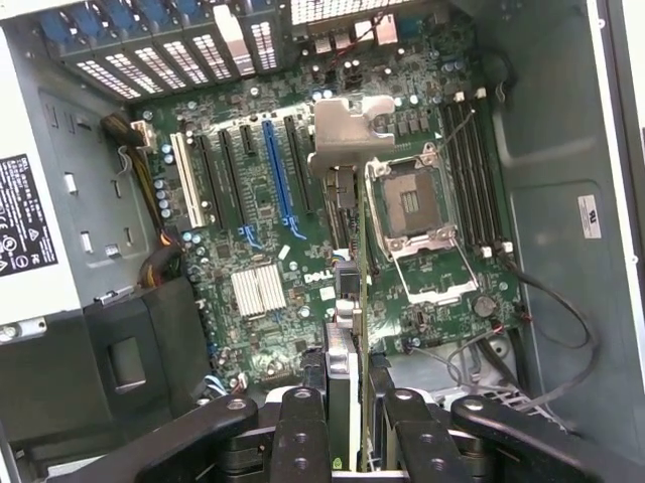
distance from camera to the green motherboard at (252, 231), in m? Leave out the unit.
0.371
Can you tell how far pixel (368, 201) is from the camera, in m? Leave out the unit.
0.373
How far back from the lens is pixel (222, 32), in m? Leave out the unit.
0.270
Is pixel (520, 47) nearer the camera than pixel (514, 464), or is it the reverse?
pixel (514, 464)
